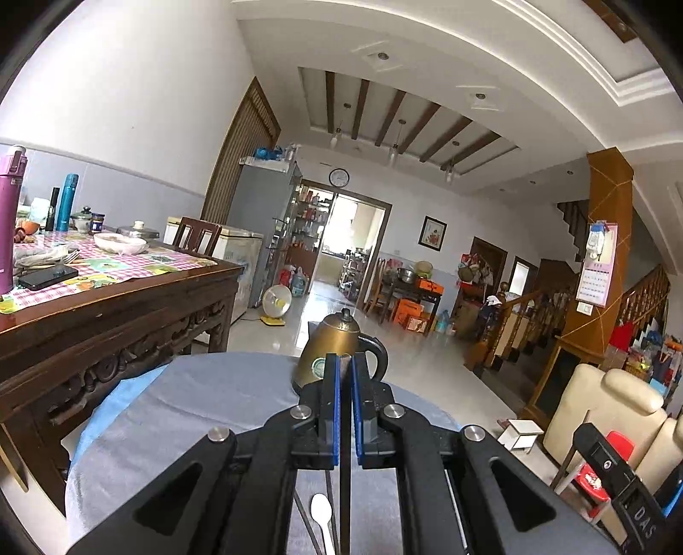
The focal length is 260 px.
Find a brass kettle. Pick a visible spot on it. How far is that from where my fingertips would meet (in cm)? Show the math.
Where the fingertips would meet: pixel (340, 361), depth ≈ 13.1 cm
Brass kettle: pixel (337, 334), depth ≈ 59.6 cm
Ahead = object depth − fingertip depth = 59.6 − 13.1 = 46.5 cm
Right of the fingertips ≈ -0.7 cm
Down from the fingertips ≈ 6.0 cm
Total distance = √(ahead² + right² + down²) = √(46.5² + (-0.7)² + 6.0²) = 46.9 cm
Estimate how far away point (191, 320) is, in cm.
69.4
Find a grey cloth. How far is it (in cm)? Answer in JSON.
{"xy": [233, 390], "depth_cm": 53.5}
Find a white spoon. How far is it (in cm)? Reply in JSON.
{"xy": [321, 511], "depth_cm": 28.2}
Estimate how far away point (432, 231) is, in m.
4.755
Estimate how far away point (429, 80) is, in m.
1.689
